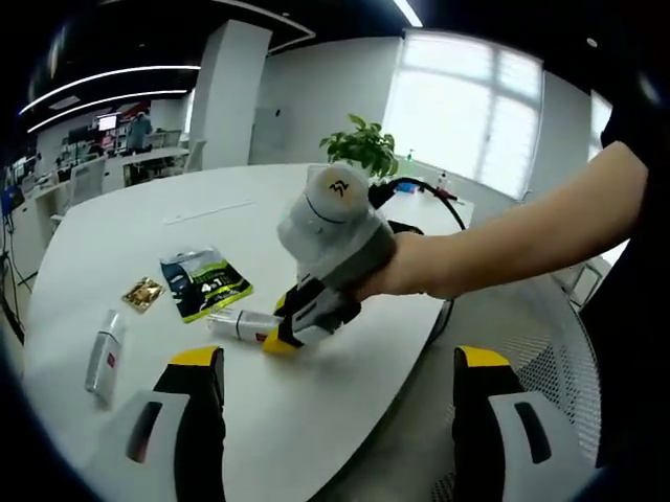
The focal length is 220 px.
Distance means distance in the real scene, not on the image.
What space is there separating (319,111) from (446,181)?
215.3cm

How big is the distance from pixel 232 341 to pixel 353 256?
18.7 cm

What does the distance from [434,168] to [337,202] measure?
8.094 feet

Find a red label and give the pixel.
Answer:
(110, 360)

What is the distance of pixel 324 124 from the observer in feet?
8.829

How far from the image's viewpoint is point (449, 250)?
0.471ft

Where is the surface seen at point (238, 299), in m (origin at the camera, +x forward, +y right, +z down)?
(0.288, -0.145, 0.069)

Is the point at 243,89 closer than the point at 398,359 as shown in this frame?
No

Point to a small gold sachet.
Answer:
(141, 293)

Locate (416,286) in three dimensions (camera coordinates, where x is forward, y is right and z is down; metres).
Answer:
(0.158, 0.057, 0.026)

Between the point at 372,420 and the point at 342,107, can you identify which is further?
the point at 342,107

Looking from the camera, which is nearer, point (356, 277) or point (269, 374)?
point (356, 277)

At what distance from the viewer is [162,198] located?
0.564 m

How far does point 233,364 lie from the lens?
7.92 inches

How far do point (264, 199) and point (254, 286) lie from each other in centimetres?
43.3

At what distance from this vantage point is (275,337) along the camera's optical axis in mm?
203

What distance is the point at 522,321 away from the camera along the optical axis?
142.0cm

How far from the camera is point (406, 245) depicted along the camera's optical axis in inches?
6.37

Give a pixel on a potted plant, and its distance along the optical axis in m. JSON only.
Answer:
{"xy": [361, 146], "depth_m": 0.935}

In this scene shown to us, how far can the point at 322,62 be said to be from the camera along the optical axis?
2.340m
